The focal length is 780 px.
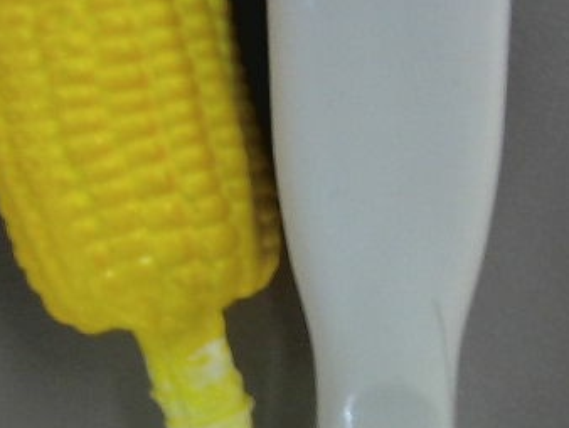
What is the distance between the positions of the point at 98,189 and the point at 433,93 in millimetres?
59

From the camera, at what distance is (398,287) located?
0.423ft

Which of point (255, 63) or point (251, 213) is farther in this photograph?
point (255, 63)

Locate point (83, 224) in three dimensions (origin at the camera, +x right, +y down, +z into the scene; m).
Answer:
(-0.035, 0.002, 0.136)

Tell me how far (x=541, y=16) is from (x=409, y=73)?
2.59 inches

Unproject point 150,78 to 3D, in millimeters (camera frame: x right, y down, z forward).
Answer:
(-23, -23, 135)

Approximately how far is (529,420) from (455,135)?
0.299 feet

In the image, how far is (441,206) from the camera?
0.128 meters

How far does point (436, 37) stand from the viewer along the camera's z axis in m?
0.126

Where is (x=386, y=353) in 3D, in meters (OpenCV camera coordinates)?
(0.017, 0.023, 0.129)

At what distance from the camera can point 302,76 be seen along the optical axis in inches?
5.03

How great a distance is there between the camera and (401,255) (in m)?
0.129

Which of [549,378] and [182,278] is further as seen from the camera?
[549,378]

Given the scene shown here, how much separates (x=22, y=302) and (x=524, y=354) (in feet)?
0.386

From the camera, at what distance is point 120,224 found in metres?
0.136

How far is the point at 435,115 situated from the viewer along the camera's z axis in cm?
12.7

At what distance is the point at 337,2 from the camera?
4.92 inches

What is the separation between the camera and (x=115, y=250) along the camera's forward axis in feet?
0.448

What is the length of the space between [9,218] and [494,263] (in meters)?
0.106
